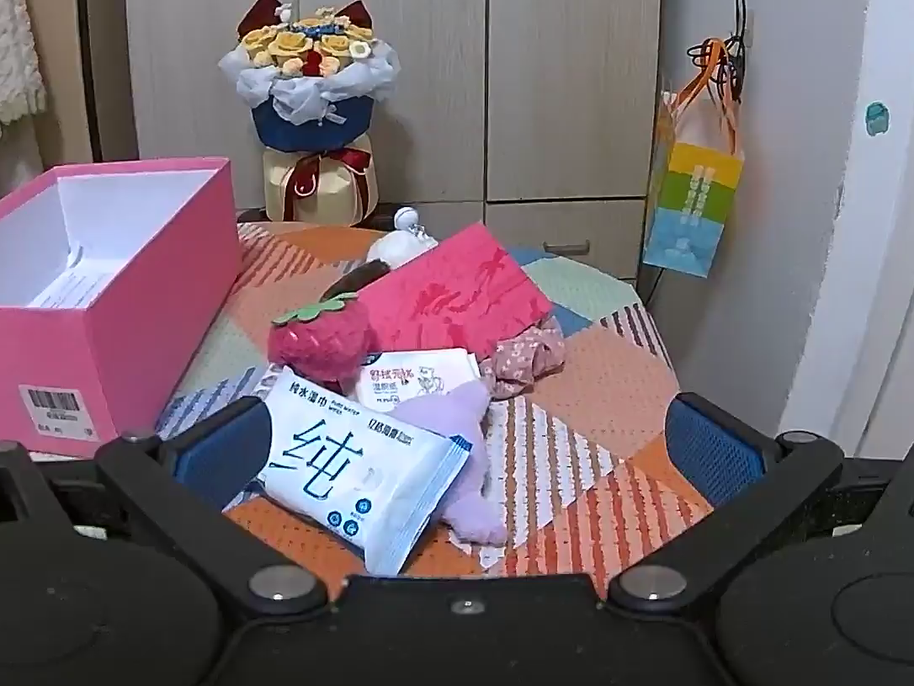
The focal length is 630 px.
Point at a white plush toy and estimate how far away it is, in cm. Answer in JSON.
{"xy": [406, 242], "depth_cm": 47.9}
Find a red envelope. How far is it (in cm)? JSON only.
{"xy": [466, 296], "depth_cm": 44.7}
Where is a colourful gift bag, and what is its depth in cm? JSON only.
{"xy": [696, 163], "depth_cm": 79.8}
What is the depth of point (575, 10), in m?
1.117
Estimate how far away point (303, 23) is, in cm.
91.4
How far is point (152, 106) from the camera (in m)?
1.095
